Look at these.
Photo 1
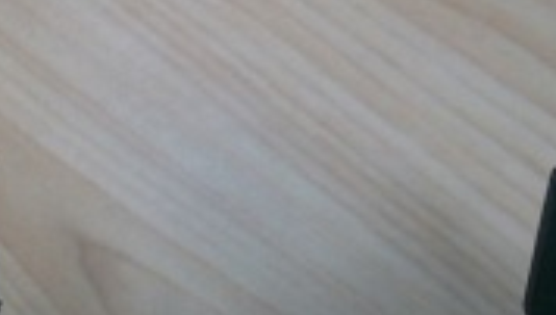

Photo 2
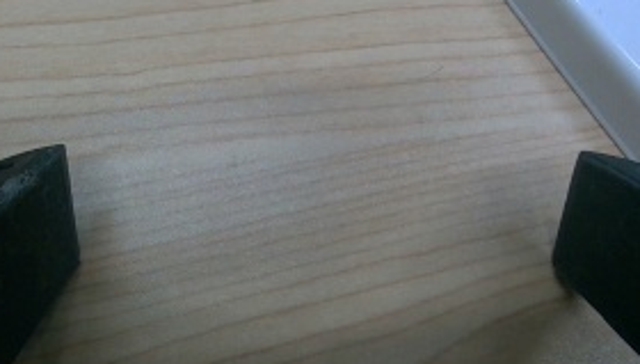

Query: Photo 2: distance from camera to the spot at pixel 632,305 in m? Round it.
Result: 0.08 m, roughly.
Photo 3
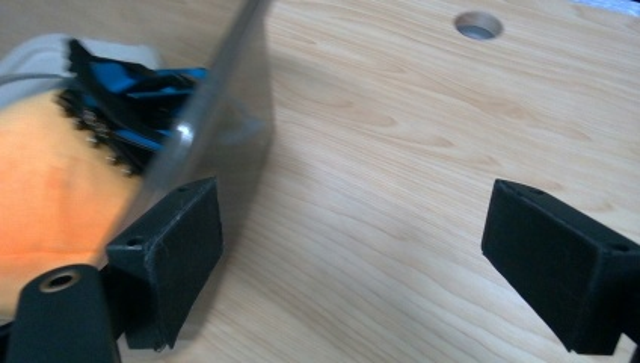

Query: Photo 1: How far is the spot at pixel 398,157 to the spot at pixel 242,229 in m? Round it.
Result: I'd say 0.04 m.
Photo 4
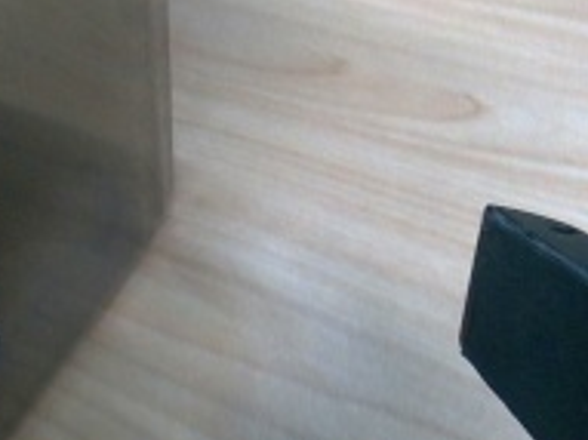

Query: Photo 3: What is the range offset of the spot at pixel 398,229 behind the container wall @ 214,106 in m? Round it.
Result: Around 0.10 m, I think.
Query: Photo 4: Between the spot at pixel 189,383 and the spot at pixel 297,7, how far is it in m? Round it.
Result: Around 0.14 m.
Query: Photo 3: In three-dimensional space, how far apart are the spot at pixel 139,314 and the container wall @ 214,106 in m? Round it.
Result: Around 0.09 m.
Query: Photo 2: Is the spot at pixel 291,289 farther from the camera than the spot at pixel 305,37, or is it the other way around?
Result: The spot at pixel 305,37 is further away.
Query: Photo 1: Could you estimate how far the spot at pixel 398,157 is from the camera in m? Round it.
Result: The depth is 0.16 m.
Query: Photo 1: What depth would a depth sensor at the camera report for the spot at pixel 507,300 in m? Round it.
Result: Depth: 0.14 m.
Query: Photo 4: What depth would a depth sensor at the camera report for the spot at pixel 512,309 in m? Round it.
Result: Looks like 0.10 m.
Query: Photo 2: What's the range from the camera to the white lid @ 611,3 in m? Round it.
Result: Somewhere near 0.12 m.
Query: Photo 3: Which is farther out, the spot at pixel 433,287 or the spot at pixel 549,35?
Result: The spot at pixel 549,35 is the more distant one.
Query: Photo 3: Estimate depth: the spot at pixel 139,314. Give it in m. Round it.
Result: I'd say 0.07 m.
